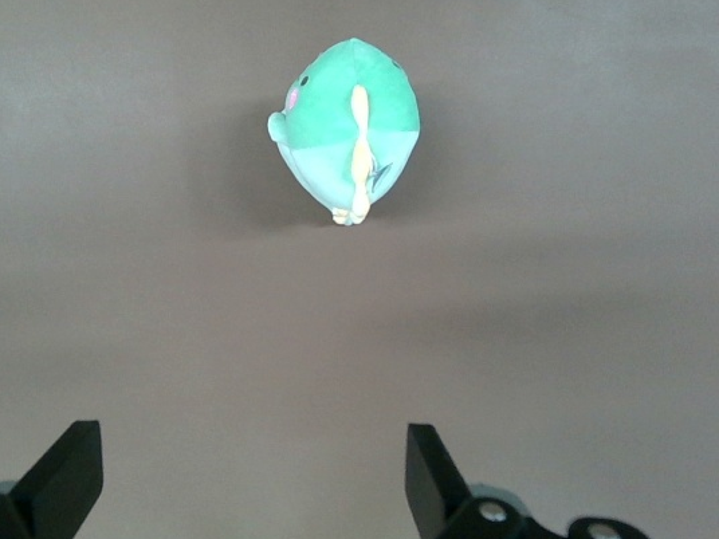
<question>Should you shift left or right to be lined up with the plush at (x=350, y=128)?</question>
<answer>From what I can see, right.</answer>
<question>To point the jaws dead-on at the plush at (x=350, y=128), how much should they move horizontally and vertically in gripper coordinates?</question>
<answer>Shift 2.1 in right and 4.7 in up.</answer>
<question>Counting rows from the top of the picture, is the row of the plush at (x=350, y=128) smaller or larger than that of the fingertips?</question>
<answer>The row number is smaller for the plush at (x=350, y=128).</answer>
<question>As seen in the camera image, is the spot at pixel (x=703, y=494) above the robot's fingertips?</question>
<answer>No.</answer>
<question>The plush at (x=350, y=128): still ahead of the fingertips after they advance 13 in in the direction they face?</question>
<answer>No</answer>
